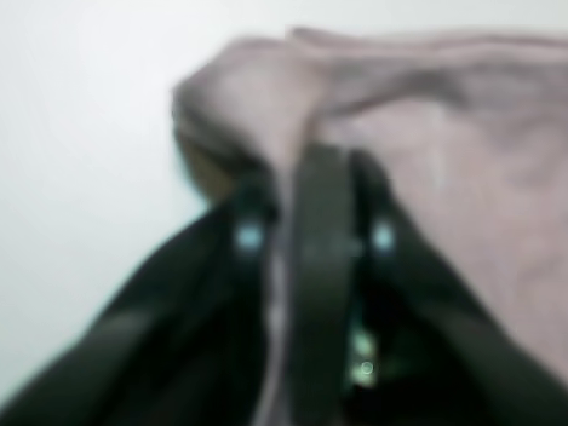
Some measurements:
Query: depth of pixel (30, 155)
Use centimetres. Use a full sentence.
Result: Measured from the camera, pixel (30, 155) is 10.6 cm away.
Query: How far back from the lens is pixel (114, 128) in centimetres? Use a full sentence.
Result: The distance between the lens and pixel (114, 128) is 10.9 cm.
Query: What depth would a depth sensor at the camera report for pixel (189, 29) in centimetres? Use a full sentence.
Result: From the viewpoint of this photo, pixel (189, 29) is 11.2 cm away.
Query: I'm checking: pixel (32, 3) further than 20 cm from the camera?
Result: no
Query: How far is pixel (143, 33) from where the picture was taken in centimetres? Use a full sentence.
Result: The z-distance from the camera to pixel (143, 33) is 11.1 cm.
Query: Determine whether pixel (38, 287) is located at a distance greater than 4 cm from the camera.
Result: yes
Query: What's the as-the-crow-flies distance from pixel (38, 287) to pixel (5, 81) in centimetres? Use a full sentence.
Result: The Euclidean distance from pixel (38, 287) to pixel (5, 81) measures 3.4 cm.
